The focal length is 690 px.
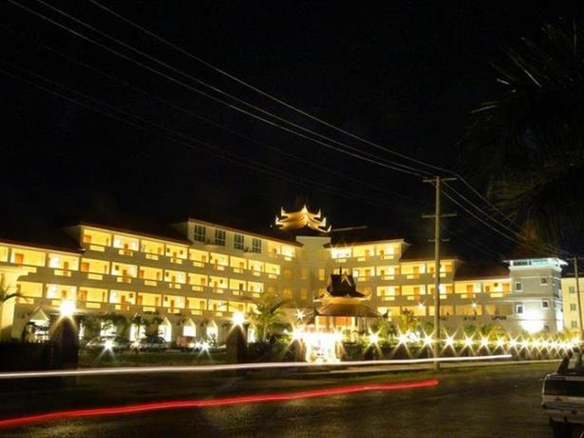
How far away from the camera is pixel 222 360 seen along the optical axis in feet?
117

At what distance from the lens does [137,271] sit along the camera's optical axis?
61502 millimetres

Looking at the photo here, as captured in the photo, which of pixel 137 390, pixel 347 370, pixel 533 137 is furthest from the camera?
pixel 347 370

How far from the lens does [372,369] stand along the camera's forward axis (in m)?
29.4

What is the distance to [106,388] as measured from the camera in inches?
753

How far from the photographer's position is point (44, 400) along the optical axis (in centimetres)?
1614

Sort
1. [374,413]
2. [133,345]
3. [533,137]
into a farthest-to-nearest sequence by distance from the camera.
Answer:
[133,345]
[374,413]
[533,137]

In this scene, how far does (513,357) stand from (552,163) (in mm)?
50047

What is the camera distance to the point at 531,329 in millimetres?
70363

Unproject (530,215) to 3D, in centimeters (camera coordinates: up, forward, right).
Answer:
(3, 689, 238)

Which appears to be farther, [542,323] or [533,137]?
[542,323]

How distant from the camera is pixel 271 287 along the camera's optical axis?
76370 millimetres

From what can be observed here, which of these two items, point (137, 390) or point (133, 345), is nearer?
point (137, 390)

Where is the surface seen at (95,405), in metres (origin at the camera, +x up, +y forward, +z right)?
(-4.09, 15.15, -4.31)

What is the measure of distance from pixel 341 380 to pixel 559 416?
14.7 meters

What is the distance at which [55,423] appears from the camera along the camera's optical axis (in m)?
12.2

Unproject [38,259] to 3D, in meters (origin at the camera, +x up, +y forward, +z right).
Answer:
(-3.13, 53.15, -19.54)

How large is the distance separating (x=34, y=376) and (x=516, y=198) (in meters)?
15.4

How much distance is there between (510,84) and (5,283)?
36.1 m

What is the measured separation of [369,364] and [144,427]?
75.2ft

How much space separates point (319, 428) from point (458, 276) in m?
65.5

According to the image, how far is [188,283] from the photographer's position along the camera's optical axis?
66.2 metres
